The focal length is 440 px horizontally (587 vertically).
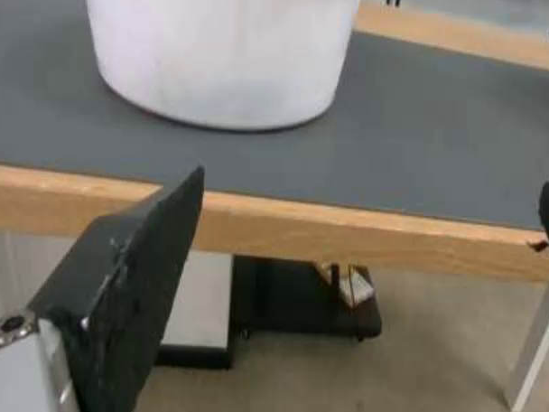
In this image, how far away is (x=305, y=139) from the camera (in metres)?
0.340

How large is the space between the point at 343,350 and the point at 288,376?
0.190 m

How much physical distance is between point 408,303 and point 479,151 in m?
1.197

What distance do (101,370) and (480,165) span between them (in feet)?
1.098

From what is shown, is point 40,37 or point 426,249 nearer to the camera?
point 426,249

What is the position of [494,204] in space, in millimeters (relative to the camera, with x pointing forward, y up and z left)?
(303, 1, -162)

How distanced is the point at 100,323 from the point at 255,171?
8.59 inches

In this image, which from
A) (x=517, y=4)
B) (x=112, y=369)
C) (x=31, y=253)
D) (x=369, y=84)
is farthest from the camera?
(x=517, y=4)

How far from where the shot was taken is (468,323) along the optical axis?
1445 millimetres

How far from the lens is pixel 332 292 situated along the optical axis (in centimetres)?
138.5

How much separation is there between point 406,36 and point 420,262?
0.431m

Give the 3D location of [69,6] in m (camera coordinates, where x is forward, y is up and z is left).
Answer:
(0.503, 0.162, 0.218)

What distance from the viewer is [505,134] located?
40.2cm

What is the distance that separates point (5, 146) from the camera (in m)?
0.286

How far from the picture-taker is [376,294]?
4.919 ft

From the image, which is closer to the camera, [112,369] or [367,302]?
[112,369]

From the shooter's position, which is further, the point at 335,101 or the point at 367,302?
the point at 367,302

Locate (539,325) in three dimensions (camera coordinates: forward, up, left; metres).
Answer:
(1.094, -0.244, -0.715)

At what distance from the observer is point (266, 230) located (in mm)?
283

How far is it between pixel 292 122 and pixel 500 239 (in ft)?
0.551

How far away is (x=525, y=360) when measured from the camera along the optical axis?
1142mm

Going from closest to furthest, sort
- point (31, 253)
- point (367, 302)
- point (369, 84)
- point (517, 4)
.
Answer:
point (369, 84) < point (31, 253) < point (367, 302) < point (517, 4)

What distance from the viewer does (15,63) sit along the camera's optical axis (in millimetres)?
370
